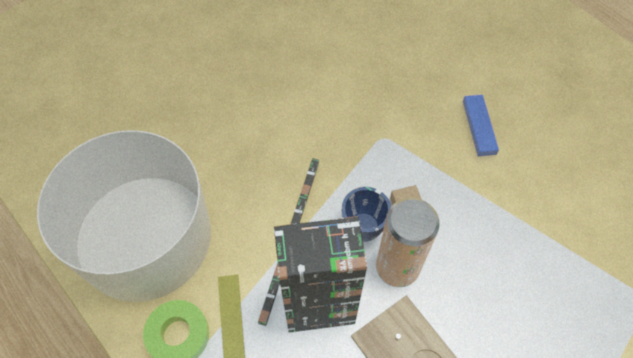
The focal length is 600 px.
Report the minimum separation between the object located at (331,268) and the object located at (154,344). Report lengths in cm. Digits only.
8.8

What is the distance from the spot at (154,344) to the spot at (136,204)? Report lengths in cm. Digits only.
18.3

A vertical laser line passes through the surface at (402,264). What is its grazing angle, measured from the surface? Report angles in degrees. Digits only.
0

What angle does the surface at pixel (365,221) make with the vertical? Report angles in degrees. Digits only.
90

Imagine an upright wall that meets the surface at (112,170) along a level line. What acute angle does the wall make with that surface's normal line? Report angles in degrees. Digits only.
87

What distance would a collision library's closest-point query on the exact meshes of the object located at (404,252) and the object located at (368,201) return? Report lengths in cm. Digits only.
0.8

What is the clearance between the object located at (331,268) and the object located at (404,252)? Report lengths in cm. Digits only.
3.6

